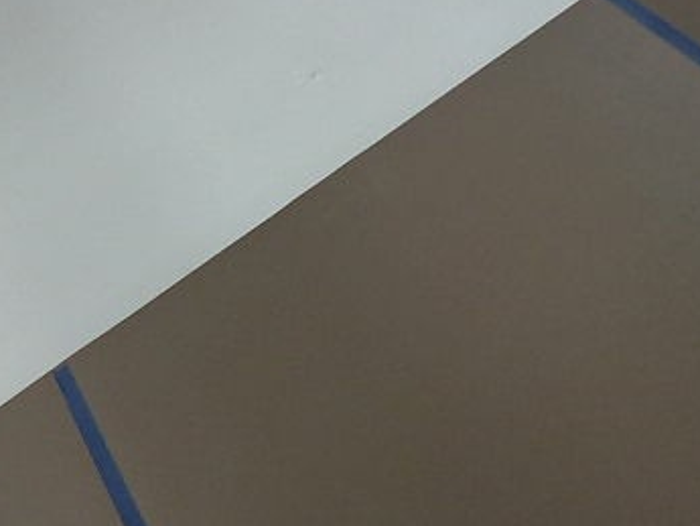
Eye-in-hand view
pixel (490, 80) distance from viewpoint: 20 inches
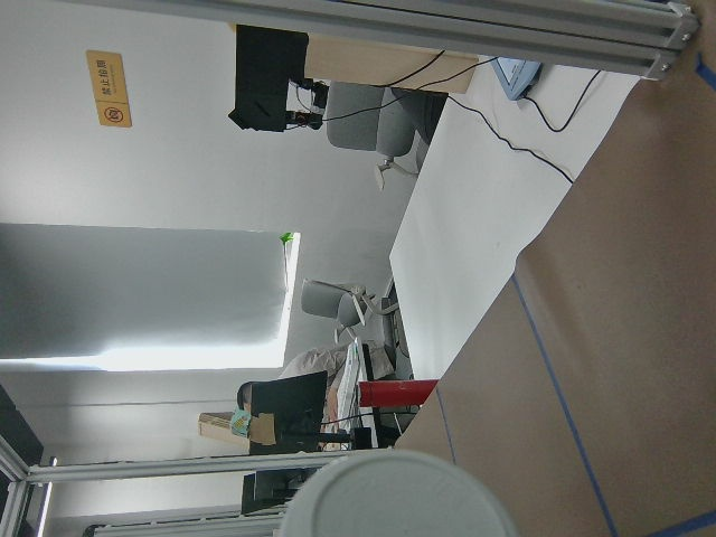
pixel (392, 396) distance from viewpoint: 52 inches
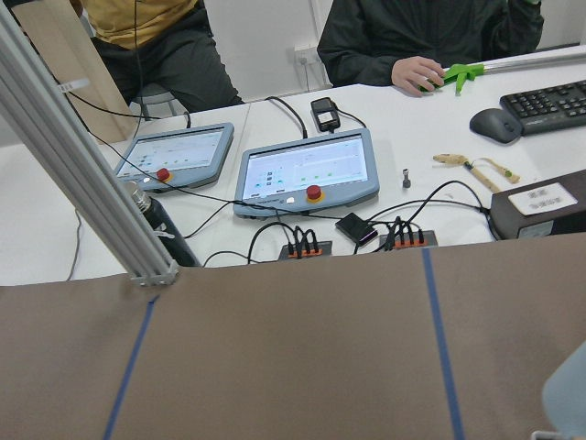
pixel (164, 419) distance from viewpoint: 20 inches
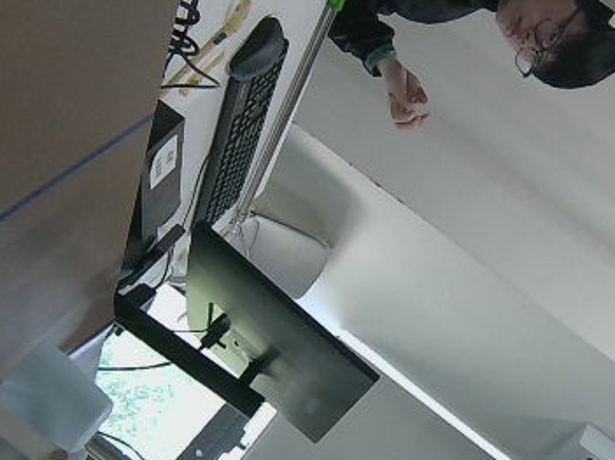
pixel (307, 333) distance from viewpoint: 42 inches
